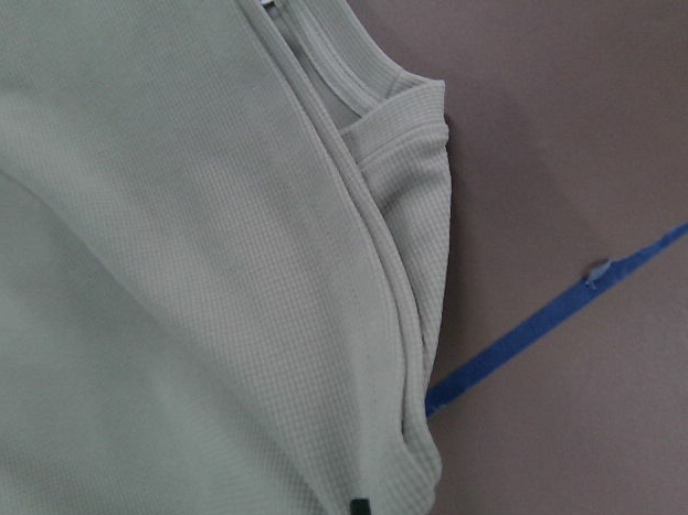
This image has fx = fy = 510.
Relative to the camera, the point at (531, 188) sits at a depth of 8.4 inches.
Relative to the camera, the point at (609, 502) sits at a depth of 8.4 inches.
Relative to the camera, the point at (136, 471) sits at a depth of 8.5 inches.
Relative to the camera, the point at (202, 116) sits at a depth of 8.3 inches.
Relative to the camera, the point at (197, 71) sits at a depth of 8.4 inches.
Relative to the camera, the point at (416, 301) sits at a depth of 7.7 inches.
